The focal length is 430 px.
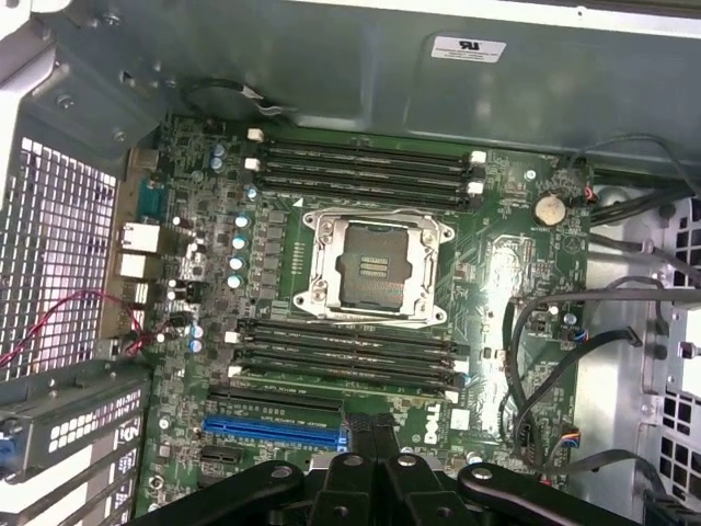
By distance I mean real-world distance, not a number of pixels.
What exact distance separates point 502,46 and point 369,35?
57mm

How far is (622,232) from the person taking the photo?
1.016 ft

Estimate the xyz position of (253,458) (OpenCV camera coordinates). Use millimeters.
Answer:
(-65, 129, 291)

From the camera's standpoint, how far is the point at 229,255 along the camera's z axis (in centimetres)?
29.8

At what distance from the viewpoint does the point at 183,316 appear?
29.2cm

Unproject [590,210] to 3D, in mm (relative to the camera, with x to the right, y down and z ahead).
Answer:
(165, -39, 293)

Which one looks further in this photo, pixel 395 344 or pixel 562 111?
pixel 395 344

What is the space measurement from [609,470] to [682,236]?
6.63 inches

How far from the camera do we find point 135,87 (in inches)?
8.81

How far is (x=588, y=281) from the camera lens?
30.4 centimetres

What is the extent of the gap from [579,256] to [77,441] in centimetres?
32.0

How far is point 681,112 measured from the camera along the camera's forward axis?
21.9 cm

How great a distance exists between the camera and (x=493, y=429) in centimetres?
28.6

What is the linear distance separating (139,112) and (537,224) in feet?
0.843

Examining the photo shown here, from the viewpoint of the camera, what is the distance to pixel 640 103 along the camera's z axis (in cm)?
21.6

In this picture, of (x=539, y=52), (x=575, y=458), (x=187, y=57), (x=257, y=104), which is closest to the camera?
(x=539, y=52)

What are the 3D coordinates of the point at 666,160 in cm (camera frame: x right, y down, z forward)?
(21.2, -7.2, 28.5)

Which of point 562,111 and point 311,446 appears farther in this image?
point 311,446

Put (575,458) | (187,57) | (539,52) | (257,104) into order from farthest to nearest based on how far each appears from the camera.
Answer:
(575,458) > (257,104) > (187,57) > (539,52)

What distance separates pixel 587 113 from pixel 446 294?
135 mm

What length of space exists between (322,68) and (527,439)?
0.851ft

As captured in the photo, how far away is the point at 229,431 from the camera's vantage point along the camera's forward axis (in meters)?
0.285

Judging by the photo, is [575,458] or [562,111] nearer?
[562,111]
